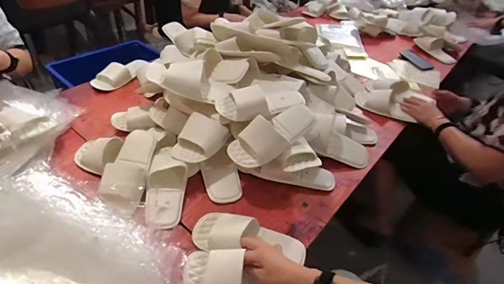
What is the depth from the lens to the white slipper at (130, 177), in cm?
78.5
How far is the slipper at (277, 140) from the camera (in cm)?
77.6
